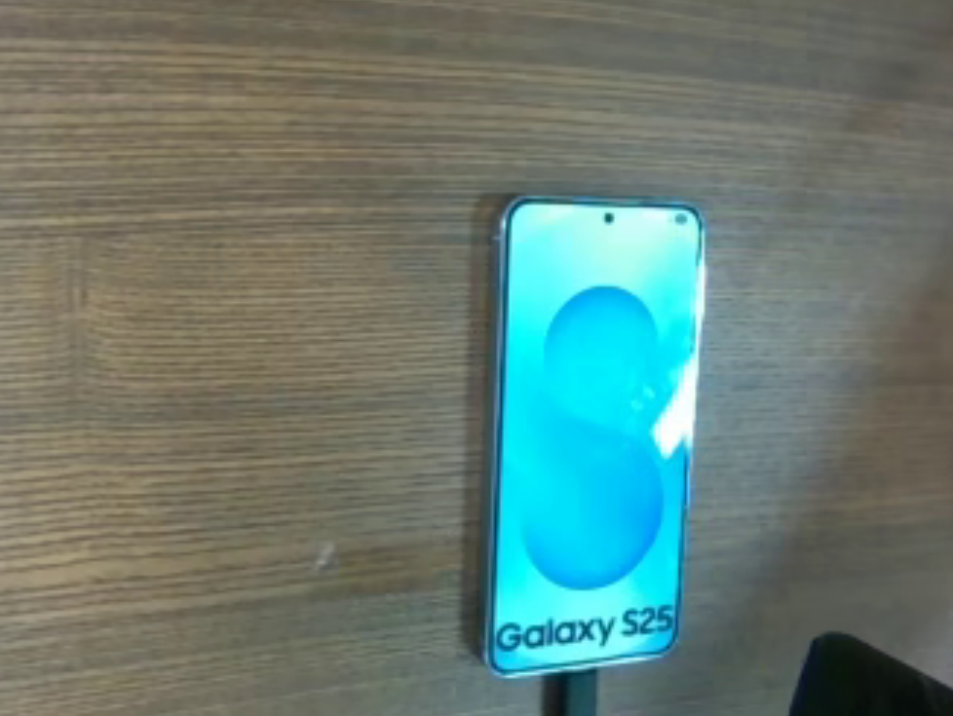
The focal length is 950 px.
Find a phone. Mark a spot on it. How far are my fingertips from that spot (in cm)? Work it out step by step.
Where the fingertips would meet: pixel (331, 685), depth ≈ 9.5 cm
Phone: pixel (594, 258), depth ≈ 28.7 cm
Forward = object depth − fingertip depth = 28.7 − 9.5 = 19.2 cm
Right of the fingertips ≈ 7.8 cm
Down from the fingertips ≈ -6.2 cm
Straight-line distance = √(forward² + right² + down²) = √(19.2² + 7.8² + (-6.2)²) = 21.6 cm
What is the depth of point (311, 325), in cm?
26.9
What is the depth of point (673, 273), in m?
0.296
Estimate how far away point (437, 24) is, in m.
0.273
